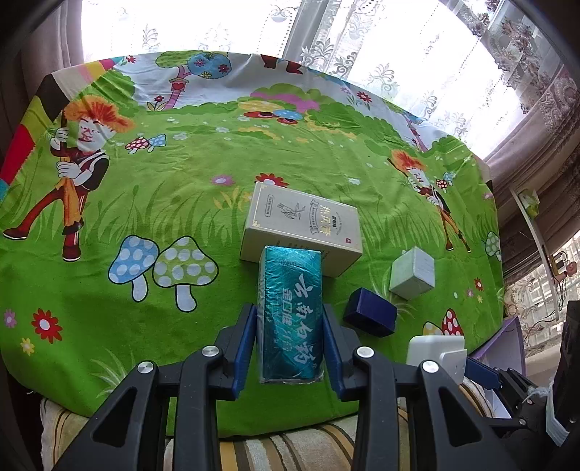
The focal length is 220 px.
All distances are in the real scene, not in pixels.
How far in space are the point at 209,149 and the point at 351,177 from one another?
204 mm

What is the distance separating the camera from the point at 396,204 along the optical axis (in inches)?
12.22

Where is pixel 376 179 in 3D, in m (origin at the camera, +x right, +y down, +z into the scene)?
(0.147, -0.116, 0.329)

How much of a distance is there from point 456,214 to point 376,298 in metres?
0.365

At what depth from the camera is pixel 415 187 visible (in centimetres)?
36.3

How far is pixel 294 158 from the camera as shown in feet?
0.958

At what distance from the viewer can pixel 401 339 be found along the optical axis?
0.670ft

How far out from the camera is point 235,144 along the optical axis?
0.275 metres

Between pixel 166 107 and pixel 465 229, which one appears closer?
pixel 166 107

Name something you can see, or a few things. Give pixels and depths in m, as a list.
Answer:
- beige carton (303, 226): 0.170 m
- long teal box (290, 312): 0.103 m
- white cube box (413, 272): 0.195 m
- green cartoon cloth (181, 203): 0.208 m
- dark blue box (370, 317): 0.178 m

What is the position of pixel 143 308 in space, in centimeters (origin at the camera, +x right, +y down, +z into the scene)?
(-11.5, 4.7, 15.0)

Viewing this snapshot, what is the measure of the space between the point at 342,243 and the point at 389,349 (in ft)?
0.411

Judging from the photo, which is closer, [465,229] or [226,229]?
[226,229]

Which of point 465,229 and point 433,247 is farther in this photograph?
point 465,229

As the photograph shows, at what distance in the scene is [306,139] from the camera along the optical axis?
1.077 feet

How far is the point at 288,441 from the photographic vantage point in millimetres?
124

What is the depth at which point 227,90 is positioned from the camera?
0.359m

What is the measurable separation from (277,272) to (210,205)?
14.2cm
